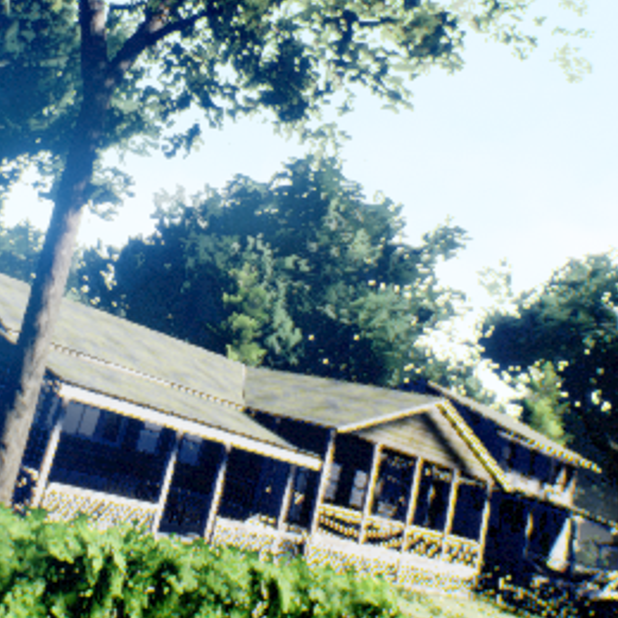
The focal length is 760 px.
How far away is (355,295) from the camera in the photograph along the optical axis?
67.8 m

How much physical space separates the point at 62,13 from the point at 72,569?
149 feet

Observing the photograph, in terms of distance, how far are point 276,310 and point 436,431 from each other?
30212 millimetres

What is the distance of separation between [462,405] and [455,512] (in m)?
6.92

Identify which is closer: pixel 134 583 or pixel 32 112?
pixel 134 583

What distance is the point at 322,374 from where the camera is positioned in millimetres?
65693

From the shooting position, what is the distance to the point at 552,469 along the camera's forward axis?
54878 millimetres

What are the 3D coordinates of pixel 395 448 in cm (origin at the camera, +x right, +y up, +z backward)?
(280, -476, -2936)

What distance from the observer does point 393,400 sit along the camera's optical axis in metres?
29.9

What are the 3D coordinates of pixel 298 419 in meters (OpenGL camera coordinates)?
(-0.58, -3.59, -27.01)

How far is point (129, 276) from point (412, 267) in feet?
86.6

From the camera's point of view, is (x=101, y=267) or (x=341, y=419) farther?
(x=101, y=267)

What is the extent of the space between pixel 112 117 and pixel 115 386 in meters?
33.5

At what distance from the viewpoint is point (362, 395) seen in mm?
30732

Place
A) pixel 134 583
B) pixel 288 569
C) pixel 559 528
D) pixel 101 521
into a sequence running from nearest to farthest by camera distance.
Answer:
pixel 134 583 → pixel 288 569 → pixel 101 521 → pixel 559 528

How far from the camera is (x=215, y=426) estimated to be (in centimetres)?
2270

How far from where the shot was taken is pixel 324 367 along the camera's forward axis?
222 feet

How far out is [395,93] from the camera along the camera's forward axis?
1504 centimetres

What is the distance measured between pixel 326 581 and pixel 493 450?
130 ft

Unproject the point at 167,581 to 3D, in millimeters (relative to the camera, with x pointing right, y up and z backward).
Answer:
(-1698, -3075, -9128)

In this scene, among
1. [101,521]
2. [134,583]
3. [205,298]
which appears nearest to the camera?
[134,583]

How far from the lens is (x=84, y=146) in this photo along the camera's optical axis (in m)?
12.4

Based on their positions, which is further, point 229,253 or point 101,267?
point 101,267
